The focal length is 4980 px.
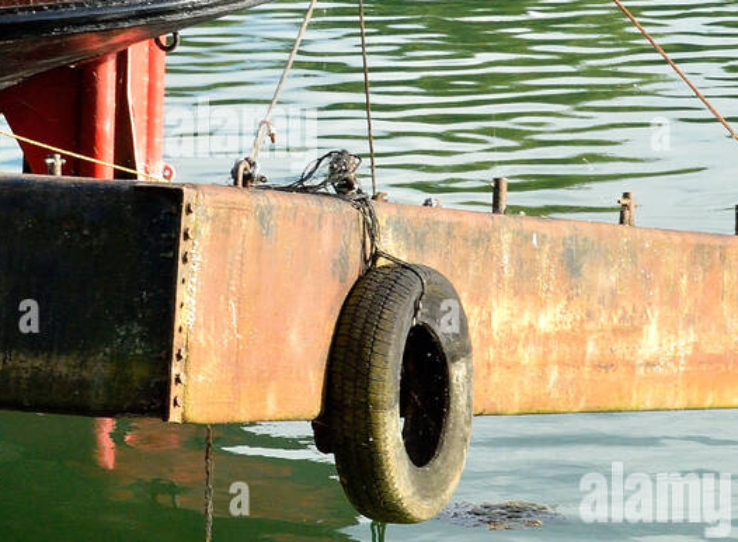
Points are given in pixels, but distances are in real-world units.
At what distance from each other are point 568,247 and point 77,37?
170 inches

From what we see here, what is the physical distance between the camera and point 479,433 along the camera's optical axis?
1588 cm

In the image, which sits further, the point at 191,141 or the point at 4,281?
the point at 191,141

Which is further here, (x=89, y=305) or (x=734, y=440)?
(x=734, y=440)

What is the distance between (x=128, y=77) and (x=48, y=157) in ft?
1.94

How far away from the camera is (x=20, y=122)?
18233 mm

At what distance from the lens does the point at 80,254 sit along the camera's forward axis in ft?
34.1

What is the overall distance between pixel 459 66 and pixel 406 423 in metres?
12.1

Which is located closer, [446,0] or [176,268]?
[176,268]

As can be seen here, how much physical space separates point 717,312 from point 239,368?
3.26 metres

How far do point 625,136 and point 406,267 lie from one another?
10.3 meters

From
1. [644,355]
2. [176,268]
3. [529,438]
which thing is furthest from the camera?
[529,438]

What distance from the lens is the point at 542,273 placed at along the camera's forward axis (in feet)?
41.3

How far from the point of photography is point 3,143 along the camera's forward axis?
897 inches

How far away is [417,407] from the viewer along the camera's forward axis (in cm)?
1205

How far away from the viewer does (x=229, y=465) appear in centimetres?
1586

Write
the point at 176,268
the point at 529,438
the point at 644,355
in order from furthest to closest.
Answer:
the point at 529,438, the point at 644,355, the point at 176,268

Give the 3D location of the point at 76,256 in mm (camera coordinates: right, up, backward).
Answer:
(-611, 31, -10387)

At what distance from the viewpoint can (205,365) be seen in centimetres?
1052

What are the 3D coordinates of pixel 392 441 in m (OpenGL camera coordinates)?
(0.05, -0.39, -11.28)

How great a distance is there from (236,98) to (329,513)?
8.18 m

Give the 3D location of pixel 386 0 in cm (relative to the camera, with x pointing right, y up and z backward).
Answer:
(9, 145, -2676)

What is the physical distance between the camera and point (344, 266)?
37.1 ft
